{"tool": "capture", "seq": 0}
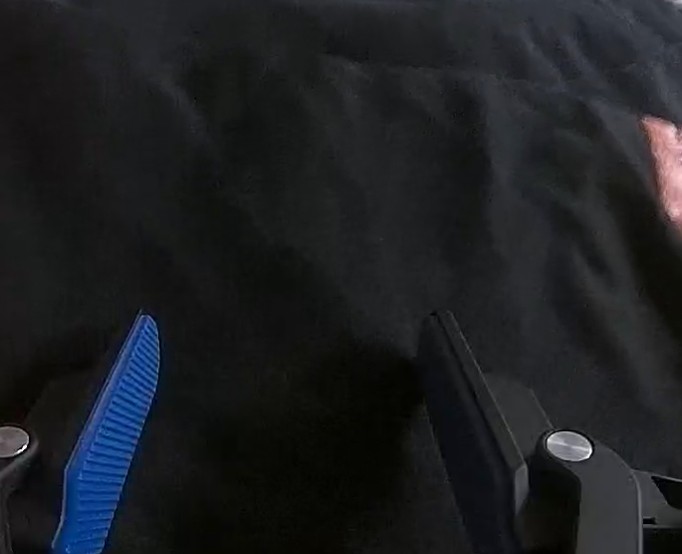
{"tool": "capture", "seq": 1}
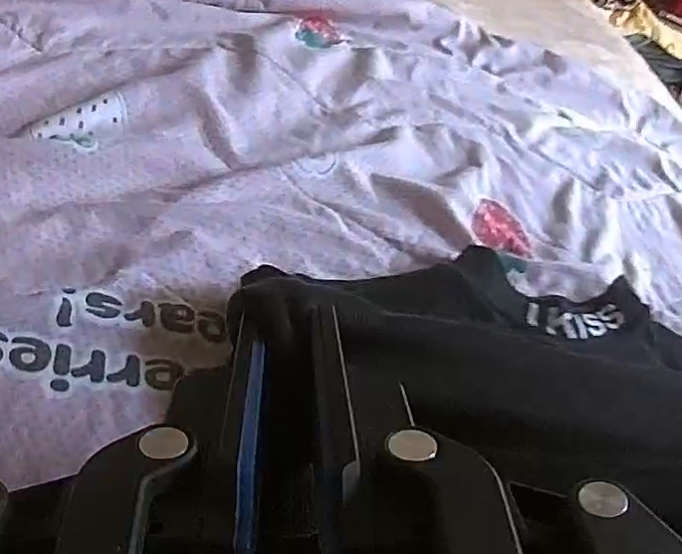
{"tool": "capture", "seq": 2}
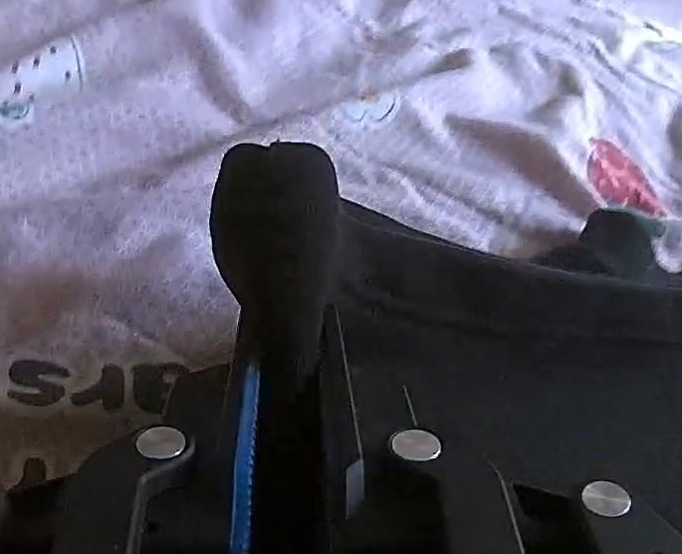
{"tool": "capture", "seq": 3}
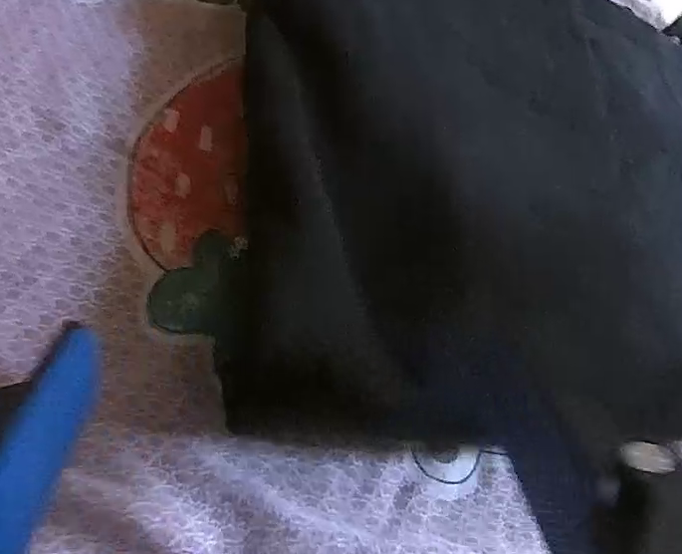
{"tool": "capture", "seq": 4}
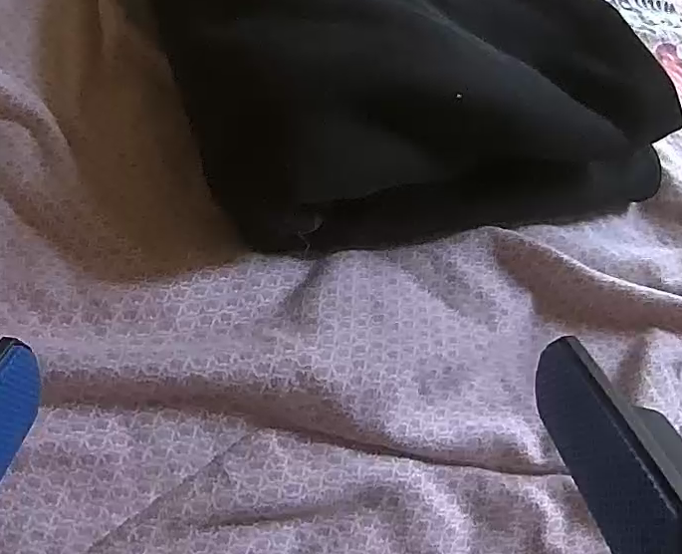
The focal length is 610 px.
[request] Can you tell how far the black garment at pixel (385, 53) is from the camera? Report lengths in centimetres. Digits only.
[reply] 17.5
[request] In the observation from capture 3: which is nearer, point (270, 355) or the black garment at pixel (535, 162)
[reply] point (270, 355)
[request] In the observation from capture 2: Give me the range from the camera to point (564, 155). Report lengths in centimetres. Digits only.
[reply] 27.0
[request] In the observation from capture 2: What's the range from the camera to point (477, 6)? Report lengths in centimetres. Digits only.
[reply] 37.0
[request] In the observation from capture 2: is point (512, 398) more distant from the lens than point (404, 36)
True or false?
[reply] false
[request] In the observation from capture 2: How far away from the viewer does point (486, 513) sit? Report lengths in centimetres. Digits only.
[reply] 6.8
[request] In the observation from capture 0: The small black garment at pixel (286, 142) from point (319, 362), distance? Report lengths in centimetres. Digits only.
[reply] 5.8
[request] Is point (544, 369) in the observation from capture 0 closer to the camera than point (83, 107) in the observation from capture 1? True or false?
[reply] true
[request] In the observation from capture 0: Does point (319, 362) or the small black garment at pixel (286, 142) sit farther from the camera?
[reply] small black garment at pixel (286, 142)
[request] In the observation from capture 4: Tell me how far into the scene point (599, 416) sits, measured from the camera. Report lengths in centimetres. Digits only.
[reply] 9.1
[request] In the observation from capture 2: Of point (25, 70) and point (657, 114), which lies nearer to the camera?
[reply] point (25, 70)
